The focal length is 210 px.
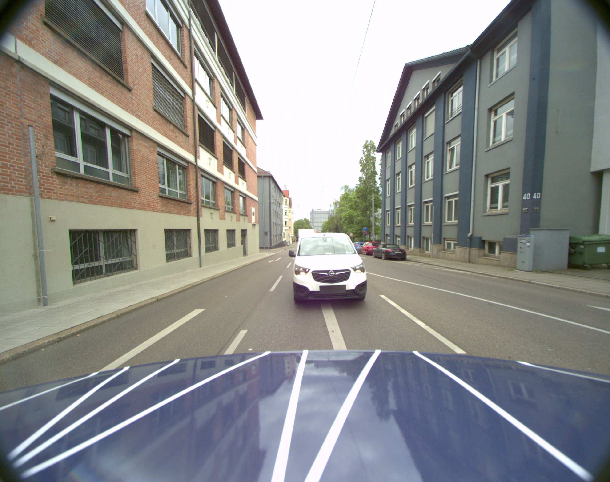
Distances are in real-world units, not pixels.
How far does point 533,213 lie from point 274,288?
39.8 feet

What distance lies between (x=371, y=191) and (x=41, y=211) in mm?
40921

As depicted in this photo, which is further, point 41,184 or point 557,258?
point 557,258

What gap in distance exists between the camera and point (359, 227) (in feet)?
134

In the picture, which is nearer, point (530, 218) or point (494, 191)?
point (530, 218)

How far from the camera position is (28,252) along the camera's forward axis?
4979 mm

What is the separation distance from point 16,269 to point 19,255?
33 centimetres

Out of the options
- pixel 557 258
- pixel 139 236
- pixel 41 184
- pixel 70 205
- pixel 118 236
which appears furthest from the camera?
pixel 557 258

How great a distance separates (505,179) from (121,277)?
2044 cm

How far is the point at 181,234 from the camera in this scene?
446 inches

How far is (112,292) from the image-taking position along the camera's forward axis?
7.08m

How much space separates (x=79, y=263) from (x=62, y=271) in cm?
50

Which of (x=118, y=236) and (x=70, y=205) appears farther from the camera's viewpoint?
(x=118, y=236)

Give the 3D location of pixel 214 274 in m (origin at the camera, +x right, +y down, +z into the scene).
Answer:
(-4.83, 1.62, 11.25)

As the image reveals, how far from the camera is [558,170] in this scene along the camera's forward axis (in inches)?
385

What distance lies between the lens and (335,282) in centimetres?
465

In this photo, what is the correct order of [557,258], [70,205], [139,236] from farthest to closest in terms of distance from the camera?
[557,258]
[139,236]
[70,205]

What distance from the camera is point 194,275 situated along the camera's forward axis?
11.0 meters

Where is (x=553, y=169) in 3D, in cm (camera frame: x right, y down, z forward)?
(1126, -336, 976)

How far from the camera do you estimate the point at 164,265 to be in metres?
9.67

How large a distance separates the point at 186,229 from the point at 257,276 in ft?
15.7

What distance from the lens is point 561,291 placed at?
6.97m

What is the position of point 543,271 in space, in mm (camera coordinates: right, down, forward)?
(10416, 1236, 9413)
